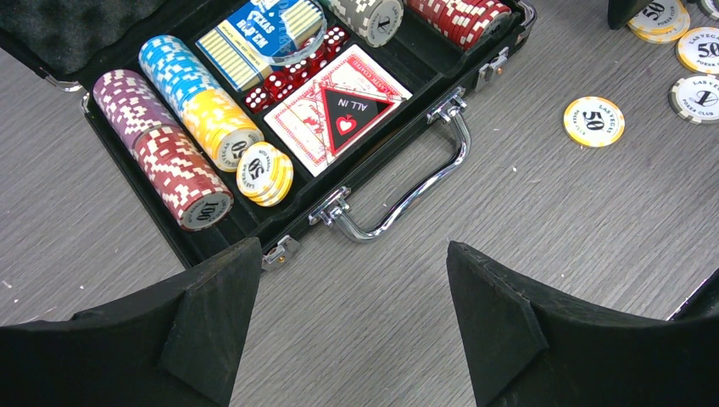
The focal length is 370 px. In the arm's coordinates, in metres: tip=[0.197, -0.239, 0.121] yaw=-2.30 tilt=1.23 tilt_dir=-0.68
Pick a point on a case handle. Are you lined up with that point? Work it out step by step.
Case handle: pixel (331, 212)
Spot straight below the gripper: (375, 285)
Error right in the image ≈ -0.025 m
Error up in the image ≈ 0.042 m
Image right, in the arm's axes = (cos(yaw), sin(yaw)) = (cos(-2.30), sin(-2.30)) = (-0.666, -0.746)
Image up, in the arm's axes = (-sin(yaw), cos(yaw)) = (0.746, -0.666)
Move = error right * image right + error up * image up = -0.025 * (-0.666, -0.746) + 0.042 * (0.746, -0.666) = (0.048, -0.009) m
Goal = tip + move = (0.197, -0.239) + (0.048, -0.009) = (0.245, -0.248) m
Length of the move = sqrt(0.048^2 + (-0.009)^2) = 0.049 m
Lined up (within 0.02 m)? 0.049 >= 0.02, so no
